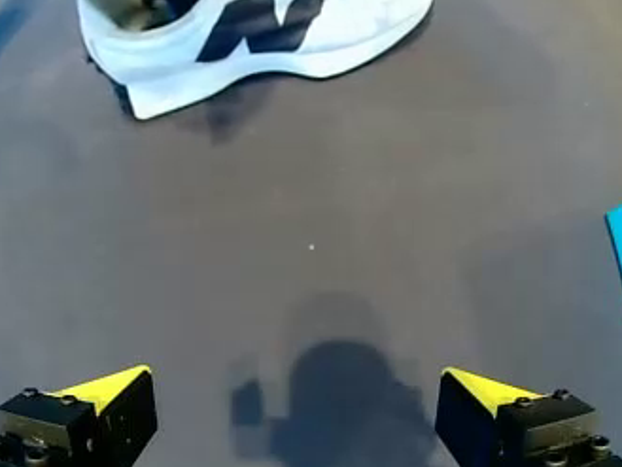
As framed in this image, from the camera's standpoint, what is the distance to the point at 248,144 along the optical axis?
296 mm

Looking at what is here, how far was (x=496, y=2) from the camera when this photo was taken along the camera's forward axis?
32.1 cm

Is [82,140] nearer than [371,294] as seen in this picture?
No

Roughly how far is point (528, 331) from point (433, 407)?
0.09 m

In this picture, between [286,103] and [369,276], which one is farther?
[286,103]

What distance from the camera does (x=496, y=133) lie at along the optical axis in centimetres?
28.7

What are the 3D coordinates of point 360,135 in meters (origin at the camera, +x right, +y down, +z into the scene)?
(0.037, -0.074, 0.292)

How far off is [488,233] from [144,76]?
0.28 metres

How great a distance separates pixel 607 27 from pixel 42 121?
61.7cm

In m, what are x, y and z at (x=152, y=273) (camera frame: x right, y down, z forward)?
(-0.117, 0.029, 0.276)

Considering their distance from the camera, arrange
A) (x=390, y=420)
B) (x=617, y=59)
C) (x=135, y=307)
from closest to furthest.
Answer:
(x=390, y=420), (x=135, y=307), (x=617, y=59)

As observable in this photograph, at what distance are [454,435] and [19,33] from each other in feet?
1.89

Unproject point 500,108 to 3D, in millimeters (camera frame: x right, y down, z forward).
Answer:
(157, -103, 292)

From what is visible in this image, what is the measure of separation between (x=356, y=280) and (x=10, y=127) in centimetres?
37.8

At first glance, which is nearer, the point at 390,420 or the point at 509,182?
the point at 390,420

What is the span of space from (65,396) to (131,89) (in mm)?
271

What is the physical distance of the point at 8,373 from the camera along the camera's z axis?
0.856ft

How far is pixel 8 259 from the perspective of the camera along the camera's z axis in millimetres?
286

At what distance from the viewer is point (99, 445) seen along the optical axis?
0.247 feet

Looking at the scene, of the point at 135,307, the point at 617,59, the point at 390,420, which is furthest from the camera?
the point at 617,59

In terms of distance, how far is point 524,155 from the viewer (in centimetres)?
28.2

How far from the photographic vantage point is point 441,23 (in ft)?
1.03

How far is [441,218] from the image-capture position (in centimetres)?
27.4
